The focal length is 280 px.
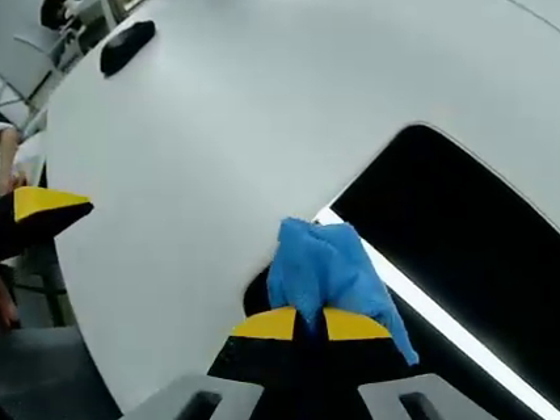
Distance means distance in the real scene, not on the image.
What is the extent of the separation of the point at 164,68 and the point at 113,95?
3.21 inches

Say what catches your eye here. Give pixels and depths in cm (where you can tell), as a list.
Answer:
- white tabletop (294,34): 22.2 cm
- mirror (492,256)
- blue cloth (331,274): 11.6 cm

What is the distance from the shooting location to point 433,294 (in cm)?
12.1

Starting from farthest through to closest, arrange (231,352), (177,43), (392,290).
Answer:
1. (177,43)
2. (392,290)
3. (231,352)

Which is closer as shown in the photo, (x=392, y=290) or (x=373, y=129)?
(x=392, y=290)

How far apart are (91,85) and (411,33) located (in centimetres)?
42.6

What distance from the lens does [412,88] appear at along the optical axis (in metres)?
0.169

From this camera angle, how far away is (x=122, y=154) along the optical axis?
0.741 feet

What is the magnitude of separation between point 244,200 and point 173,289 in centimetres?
7.5

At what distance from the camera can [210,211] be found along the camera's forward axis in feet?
0.582

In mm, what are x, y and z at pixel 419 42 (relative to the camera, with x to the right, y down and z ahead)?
(118, -142, 183)

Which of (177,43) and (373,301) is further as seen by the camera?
(177,43)

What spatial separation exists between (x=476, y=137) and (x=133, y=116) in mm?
302

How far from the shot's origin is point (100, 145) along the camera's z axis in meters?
0.245

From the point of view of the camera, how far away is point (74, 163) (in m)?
0.252

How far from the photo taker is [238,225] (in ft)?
0.554

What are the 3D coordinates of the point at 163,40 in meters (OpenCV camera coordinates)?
(-0.160, -0.219, 0.292)

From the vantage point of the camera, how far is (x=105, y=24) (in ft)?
4.333
